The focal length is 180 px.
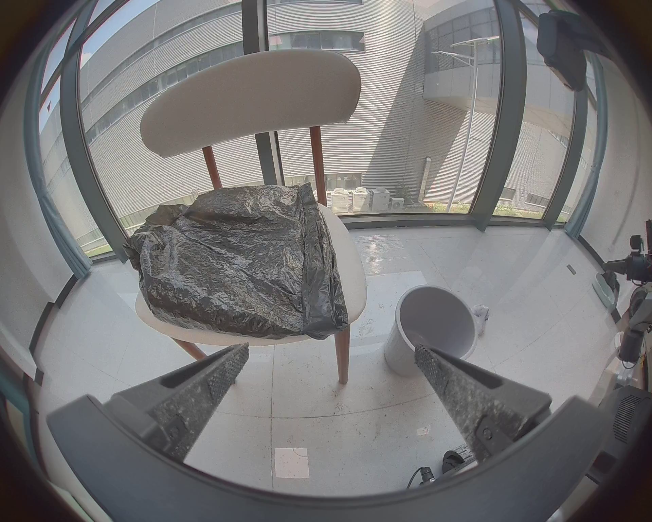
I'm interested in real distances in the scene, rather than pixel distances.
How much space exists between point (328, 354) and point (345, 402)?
159 mm

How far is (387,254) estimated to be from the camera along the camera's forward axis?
0.816 m

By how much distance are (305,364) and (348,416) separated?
0.672 ft

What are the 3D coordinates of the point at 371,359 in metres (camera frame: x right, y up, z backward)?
(0.148, -0.315, -0.520)

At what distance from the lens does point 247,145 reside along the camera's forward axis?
0.757 metres

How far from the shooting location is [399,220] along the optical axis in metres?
0.971

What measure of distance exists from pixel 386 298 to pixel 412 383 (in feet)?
1.049

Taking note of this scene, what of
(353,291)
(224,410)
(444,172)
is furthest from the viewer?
(444,172)

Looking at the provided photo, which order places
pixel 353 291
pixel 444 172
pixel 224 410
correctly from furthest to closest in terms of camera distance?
pixel 444 172 > pixel 224 410 > pixel 353 291

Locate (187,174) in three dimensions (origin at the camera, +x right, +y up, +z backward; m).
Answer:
(-0.800, 0.505, -0.806)

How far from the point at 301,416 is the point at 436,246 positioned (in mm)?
953

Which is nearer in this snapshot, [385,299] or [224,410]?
[224,410]

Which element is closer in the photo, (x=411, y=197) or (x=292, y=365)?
(x=292, y=365)

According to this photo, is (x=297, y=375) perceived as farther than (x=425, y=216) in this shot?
No

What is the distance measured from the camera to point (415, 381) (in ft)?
1.515

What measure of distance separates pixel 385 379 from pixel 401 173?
1.068 metres

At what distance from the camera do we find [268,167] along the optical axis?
74.3 cm

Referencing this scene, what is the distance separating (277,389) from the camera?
0.461 metres

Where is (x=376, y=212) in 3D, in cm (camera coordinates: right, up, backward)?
(32.1, 30.3, -106.4)

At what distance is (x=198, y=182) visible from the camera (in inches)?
33.28

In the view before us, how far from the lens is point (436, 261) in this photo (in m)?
0.781

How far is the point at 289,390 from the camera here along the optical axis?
0.461m

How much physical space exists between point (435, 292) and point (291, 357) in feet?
1.599
